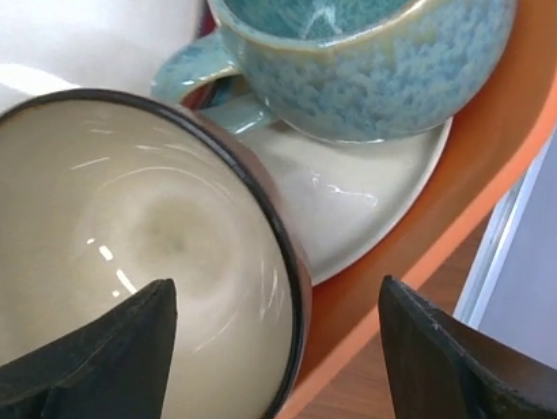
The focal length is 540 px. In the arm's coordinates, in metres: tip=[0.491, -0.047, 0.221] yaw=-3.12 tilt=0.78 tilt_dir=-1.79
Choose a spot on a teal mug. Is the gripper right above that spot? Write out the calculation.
Teal mug: at (362, 4)
Where the gripper would land: (272, 285)
Error right in the image ≈ 0.058 m
Error up in the image ≈ 0.103 m
Image right, in the arm's axes = (cos(yaw), sin(yaw)) = (cos(-3.12), sin(-3.12)) = (-1.000, -0.022)
Image up, in the arm's axes = (-sin(yaw), cos(yaw)) = (0.022, -1.000)
Move = error right · image right + error up · image up = 0.058 · (-1.000, -0.022) + 0.103 · (0.022, -1.000) = (-0.056, -0.104) m
Target = tip + move = (0.491, -0.047) + (-0.056, -0.104) = (0.435, -0.151) m
Length of the move = √((-0.056)² + (-0.104)²) = 0.118 m
Lined up (within 0.02 m)? 0.118 ≥ 0.02, so no
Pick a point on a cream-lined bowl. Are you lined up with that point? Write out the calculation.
Cream-lined bowl: at (94, 195)
Where the gripper would land: (272, 285)
Error right in the image ≈ -0.055 m
Error up in the image ≈ 0.022 m
Image right, in the arm's axes = (cos(yaw), sin(yaw)) = (cos(-3.12), sin(-3.12)) = (-1.000, -0.022)
Image up, in the arm's axes = (-sin(yaw), cos(yaw)) = (0.022, -1.000)
Move = error right · image right + error up · image up = -0.055 · (-1.000, -0.022) + 0.022 · (0.022, -1.000) = (0.055, -0.021) m
Target = tip + move = (0.491, -0.047) + (0.055, -0.021) = (0.546, -0.068) m
Length of the move = √(0.055² + (-0.021)²) = 0.059 m
Lined up (within 0.02 m)? 0.059 ≥ 0.02, so no
